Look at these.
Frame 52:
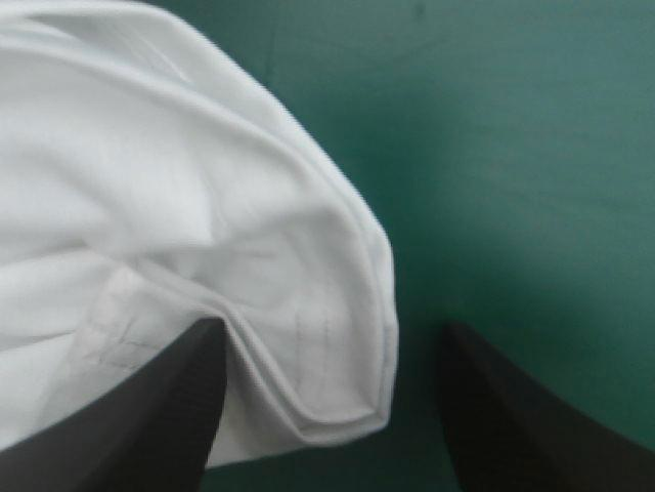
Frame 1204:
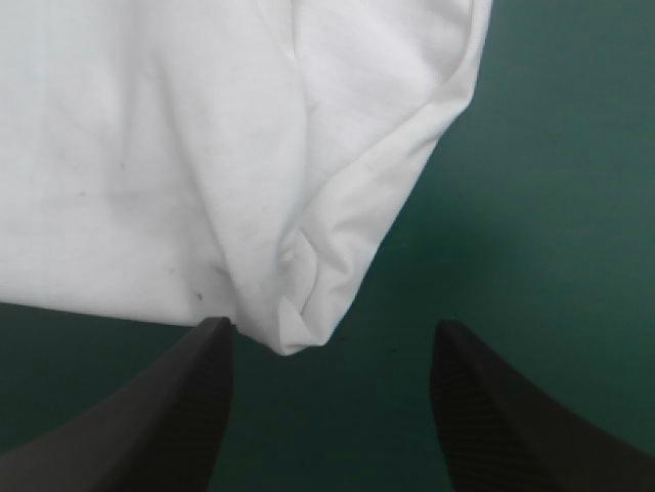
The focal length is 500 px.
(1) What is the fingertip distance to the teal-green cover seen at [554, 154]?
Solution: About 10 centimeters
